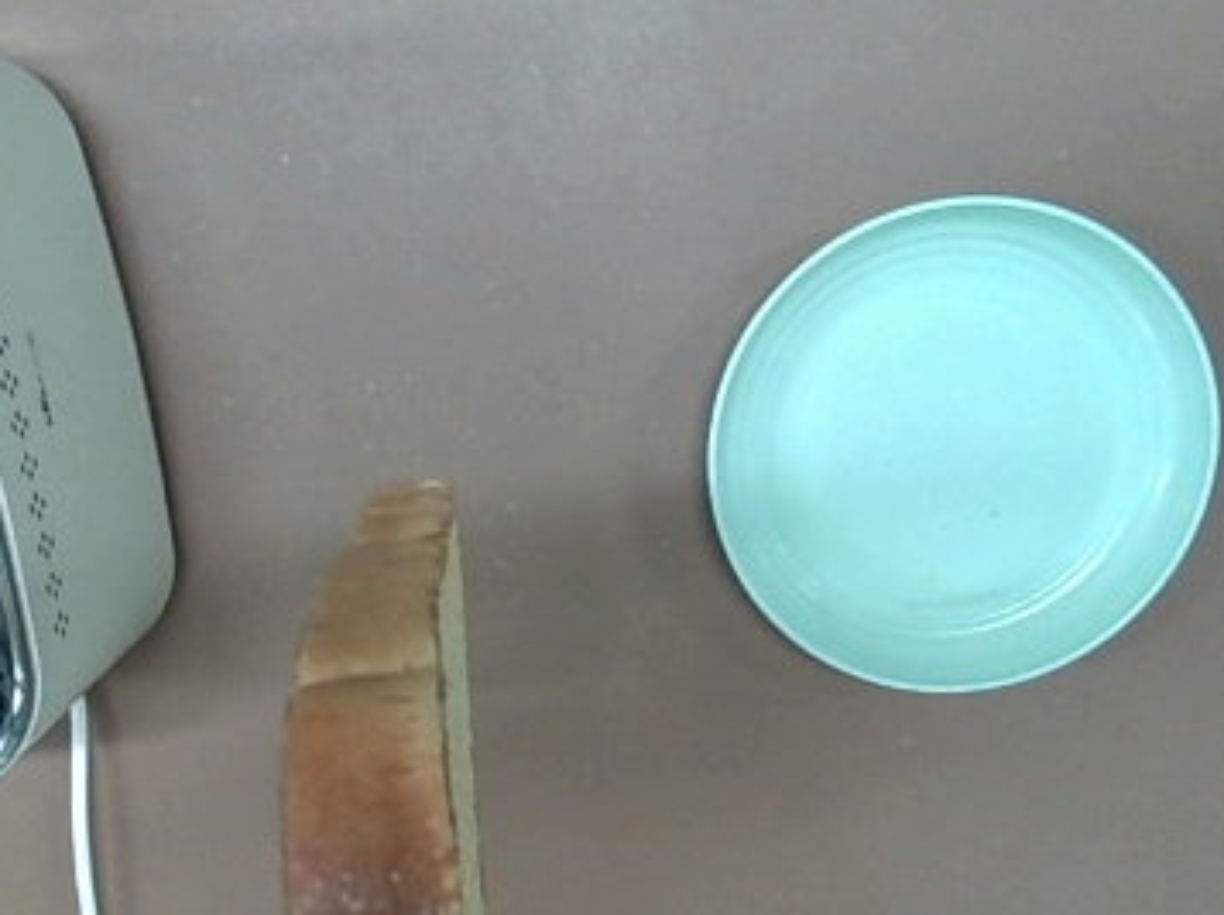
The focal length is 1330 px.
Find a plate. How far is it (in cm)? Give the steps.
Position in the image: (968, 419)
Endpoints: (730, 561), (1194, 330)
Span in pixels = √((1194 − 730)² + (561 − 330)²) = 518 px
Real span ≈ 19.8 cm
Distance = focal length × real span ÷ span in pixels = 1330 × 19.8 ÷ 518 = 50.8 cm
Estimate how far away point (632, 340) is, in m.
0.545
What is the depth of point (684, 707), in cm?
58.1
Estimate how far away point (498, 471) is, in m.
0.561
